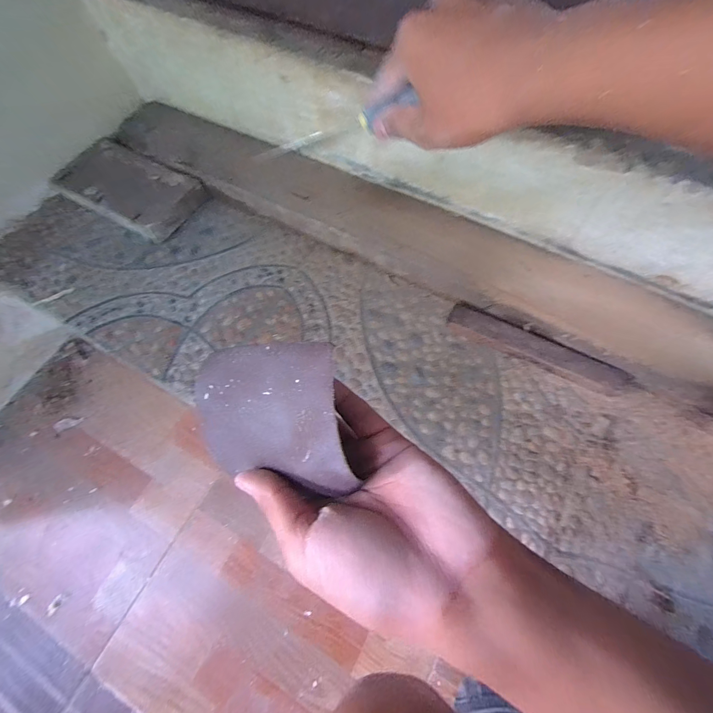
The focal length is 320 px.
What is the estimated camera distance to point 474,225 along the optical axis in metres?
0.414

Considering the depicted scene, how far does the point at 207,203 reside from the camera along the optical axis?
1.574ft

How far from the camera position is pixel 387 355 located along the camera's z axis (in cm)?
39.5

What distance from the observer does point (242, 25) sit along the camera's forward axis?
14.17 inches

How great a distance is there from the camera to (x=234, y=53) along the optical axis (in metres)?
0.377

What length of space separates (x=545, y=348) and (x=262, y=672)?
55.4 cm

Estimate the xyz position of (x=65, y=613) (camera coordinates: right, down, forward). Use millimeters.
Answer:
(-408, 360, 449)

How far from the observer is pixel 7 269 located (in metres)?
0.460

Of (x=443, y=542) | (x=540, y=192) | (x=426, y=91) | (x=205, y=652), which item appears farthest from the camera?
(x=205, y=652)

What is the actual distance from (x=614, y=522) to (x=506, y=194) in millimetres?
364

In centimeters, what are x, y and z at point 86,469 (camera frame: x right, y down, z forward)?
(-44.6, 18.6, 52.7)

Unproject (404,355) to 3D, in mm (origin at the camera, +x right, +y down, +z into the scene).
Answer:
(59, -1, 394)

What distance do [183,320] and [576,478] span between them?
497 mm

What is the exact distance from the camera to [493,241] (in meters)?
0.401

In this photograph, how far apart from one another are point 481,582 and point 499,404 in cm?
27.3

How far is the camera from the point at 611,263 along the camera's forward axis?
36.7cm

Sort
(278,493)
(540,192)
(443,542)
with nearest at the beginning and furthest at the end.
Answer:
(443,542)
(278,493)
(540,192)

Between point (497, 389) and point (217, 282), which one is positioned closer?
point (497, 389)

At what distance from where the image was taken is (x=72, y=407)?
56.2 centimetres

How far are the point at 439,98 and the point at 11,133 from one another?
0.645 metres

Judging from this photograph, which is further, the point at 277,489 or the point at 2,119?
the point at 2,119

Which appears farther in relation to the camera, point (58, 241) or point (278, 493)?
point (58, 241)

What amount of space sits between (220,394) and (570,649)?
196 millimetres
